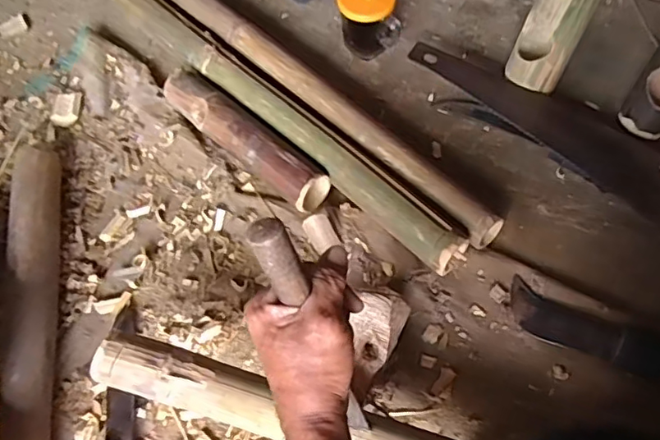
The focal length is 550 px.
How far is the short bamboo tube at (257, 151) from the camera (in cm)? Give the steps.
Opposite edges: (168, 77), (323, 204)
Physical span ≈ 26.6 cm
Apparent span = sqrt((323 - 168)^2 + (204 - 77)^2) = 200 px
Depth = focal length * physical span / apparent span = 550 * 26.6 / 200 = 73.2 cm
